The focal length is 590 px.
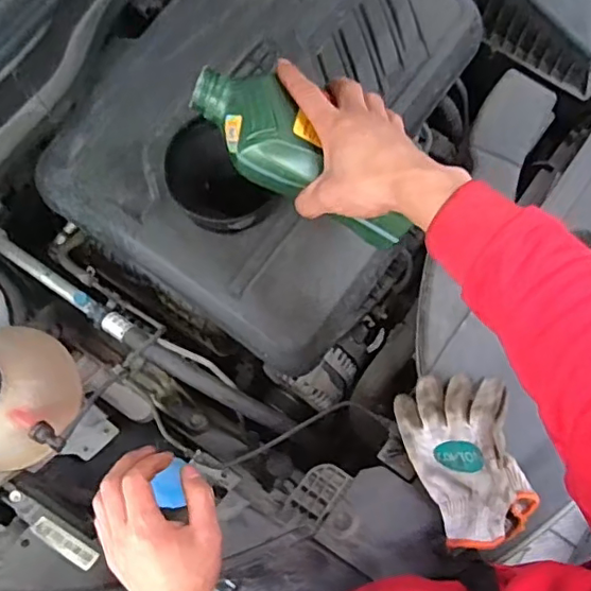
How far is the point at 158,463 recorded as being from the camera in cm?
51.6

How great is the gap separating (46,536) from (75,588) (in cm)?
6.4

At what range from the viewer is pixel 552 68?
0.860 meters

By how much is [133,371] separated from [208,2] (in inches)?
18.20

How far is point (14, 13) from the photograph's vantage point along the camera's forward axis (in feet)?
2.244

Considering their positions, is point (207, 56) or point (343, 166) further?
point (207, 56)

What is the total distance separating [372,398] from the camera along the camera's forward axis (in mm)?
792

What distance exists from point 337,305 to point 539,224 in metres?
0.310

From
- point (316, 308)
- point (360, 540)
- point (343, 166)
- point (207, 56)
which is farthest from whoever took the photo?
point (207, 56)

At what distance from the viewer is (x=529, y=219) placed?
43.0cm

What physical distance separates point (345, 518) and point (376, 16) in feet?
1.992

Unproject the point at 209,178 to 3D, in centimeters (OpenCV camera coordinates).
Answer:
(-9.3, -12.4, 70.6)

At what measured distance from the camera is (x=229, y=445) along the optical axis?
93.4cm

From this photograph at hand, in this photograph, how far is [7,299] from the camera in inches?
32.58

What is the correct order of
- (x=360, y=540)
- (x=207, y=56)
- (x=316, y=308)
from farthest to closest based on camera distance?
(x=207, y=56) > (x=316, y=308) > (x=360, y=540)

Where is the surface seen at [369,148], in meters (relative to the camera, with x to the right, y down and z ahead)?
(0.062, -0.115, 0.504)

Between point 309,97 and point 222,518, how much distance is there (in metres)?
0.425

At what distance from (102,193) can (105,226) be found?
38mm

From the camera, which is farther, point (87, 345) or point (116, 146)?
point (87, 345)

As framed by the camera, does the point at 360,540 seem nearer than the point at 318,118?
No

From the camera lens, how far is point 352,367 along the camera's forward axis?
0.895m

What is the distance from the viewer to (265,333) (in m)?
0.683

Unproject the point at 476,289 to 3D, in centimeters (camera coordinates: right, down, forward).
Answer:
(13.8, -0.3, 44.7)
